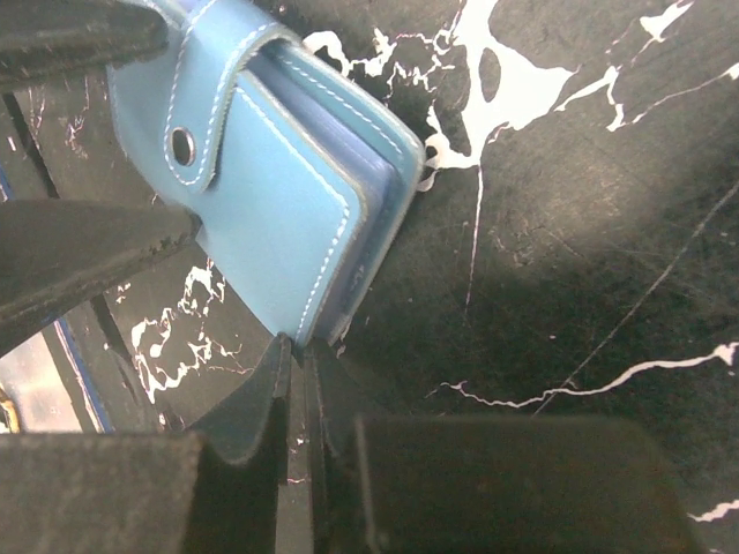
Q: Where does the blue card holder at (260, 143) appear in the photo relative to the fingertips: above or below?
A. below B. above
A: B
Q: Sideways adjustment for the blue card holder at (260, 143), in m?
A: 0.009 m left
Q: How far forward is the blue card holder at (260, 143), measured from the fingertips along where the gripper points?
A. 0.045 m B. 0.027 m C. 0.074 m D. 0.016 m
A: D
